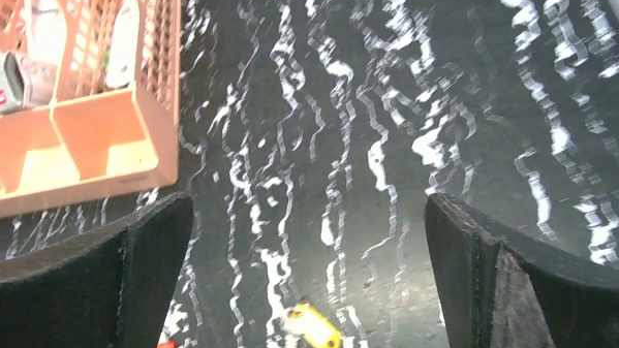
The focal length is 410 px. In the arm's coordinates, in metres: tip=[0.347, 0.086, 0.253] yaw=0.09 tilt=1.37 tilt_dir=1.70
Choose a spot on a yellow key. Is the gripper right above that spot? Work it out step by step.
Yellow key: at (321, 334)
Where the gripper would land: (364, 298)
Error right in the picture ≈ -0.038 m
Error up in the picture ≈ -0.028 m
Picture right, in the arm's axes = (cos(yaw), sin(yaw)) = (cos(0.09), sin(0.09)) = (0.996, 0.090)
Picture up, in the arm's axes = (-sin(yaw), cos(yaw)) = (-0.090, 0.996)
Move = error right · picture right + error up · picture up = -0.038 · (0.996, 0.090) + (-0.028) · (-0.090, 0.996) = (-0.035, -0.031) m
Goal = tip + move = (0.347, 0.086) + (-0.035, -0.031) = (0.312, 0.055) m
Length of the move = √((-0.035)² + (-0.031)²) = 0.047 m
Lined up (within 0.02 m)? 0.047 ≥ 0.02, so no
